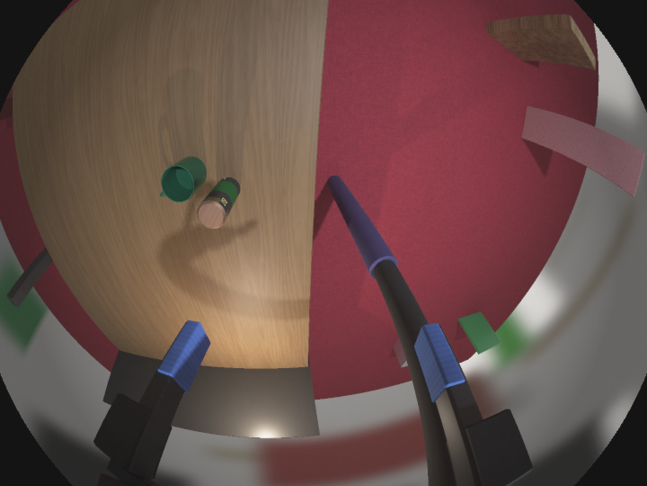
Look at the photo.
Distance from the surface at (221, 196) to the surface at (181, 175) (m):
0.157
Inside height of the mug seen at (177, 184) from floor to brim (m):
0.066
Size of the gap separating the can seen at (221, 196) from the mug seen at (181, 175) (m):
0.031
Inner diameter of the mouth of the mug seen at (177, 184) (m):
0.072
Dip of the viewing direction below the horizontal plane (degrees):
55
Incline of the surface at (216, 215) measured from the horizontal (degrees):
0
